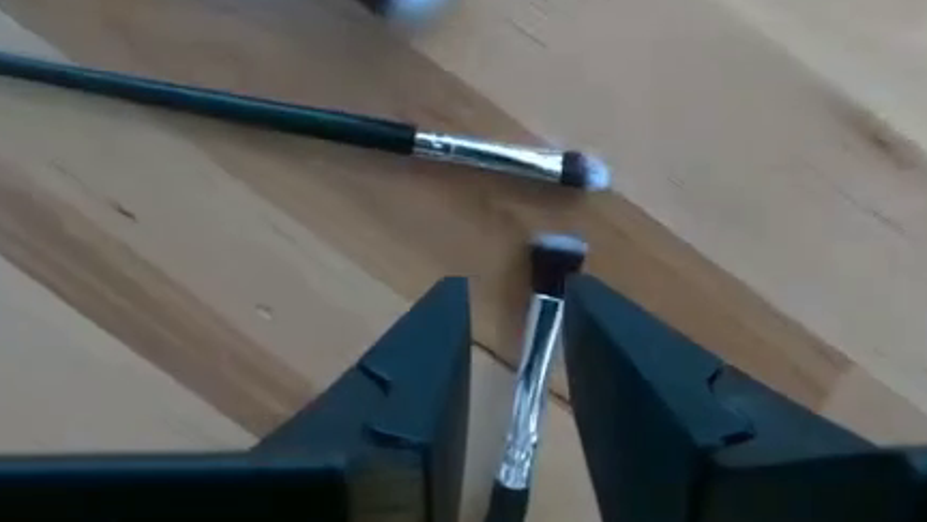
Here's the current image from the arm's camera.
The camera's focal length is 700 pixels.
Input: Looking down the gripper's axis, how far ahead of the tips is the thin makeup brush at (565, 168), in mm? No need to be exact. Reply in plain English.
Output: Approx. 33mm.
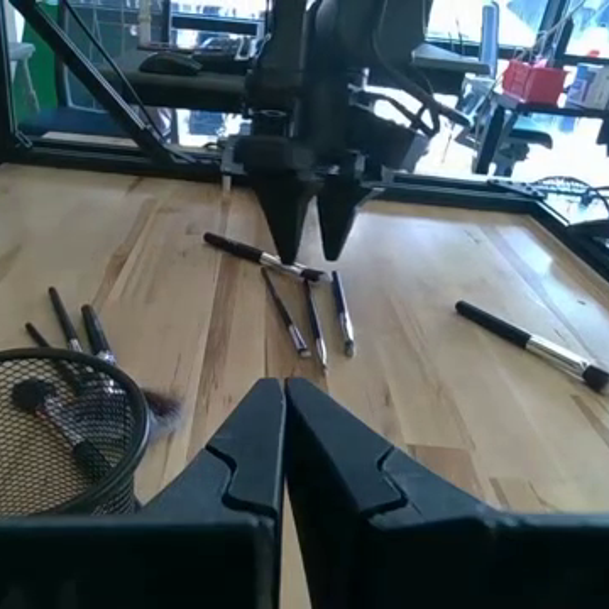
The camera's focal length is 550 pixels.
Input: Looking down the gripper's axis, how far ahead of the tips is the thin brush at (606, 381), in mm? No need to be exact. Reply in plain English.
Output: Approx. 253mm.
